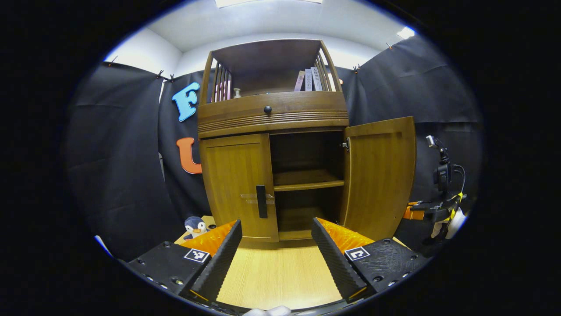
> Answer this for the image: the spot at x=175, y=93 closer to the camera than the spot at x=213, y=183? Write 1 for yes and 0 for no.
0
> I'm checking: the spot at x=174, y=88 further than 200 cm from the camera? Write 1 for yes and 0 for no.
0
> Distance of the spot at x=321, y=210 from the lens?
Its depth is about 77.3 cm.
> From the camera's point of view, is the spot at x=363, y=166 or the spot at x=260, y=196 farther away?
The spot at x=260, y=196 is the more distant one.
> Depth to the spot at x=185, y=206, please.
The depth is 88.7 cm.
> What's the 3D distance the spot at x=175, y=93 to the spot at x=321, y=210?
About 146.8 cm.
